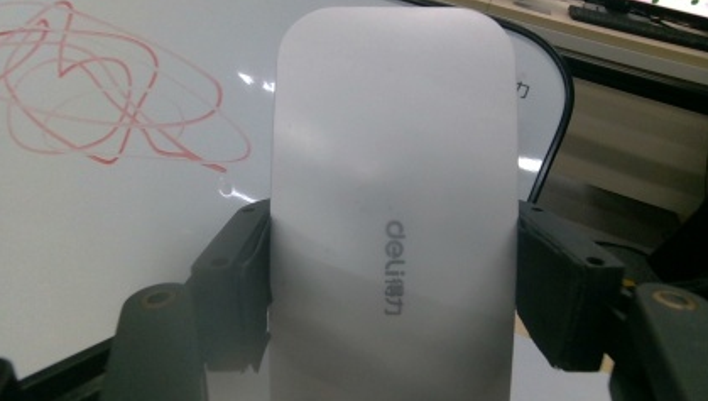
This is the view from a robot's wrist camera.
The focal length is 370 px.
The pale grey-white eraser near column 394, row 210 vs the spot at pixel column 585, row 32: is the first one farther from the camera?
no
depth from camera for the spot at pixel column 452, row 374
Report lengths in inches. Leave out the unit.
3.4
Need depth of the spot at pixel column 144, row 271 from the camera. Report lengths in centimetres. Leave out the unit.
16.8
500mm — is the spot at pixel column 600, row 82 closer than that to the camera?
no
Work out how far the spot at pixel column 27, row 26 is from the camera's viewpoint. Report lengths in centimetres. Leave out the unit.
18.9
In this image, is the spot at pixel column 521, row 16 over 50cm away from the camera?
yes
